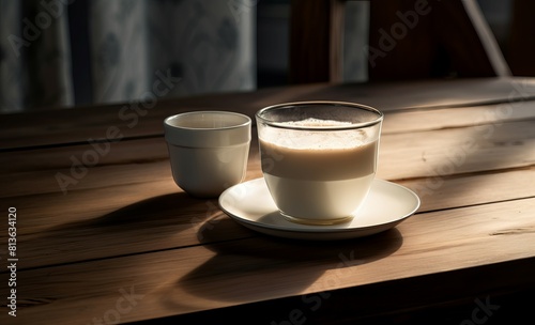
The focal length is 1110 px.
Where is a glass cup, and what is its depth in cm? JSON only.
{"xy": [319, 158], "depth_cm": 76.7}
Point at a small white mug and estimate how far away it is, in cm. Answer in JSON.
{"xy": [208, 150], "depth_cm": 84.4}
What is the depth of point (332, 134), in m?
0.77
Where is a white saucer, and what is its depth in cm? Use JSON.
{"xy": [363, 223], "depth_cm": 77.8}
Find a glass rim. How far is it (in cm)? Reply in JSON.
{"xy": [321, 127], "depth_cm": 76.5}
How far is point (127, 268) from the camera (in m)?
0.72
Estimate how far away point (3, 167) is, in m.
0.95
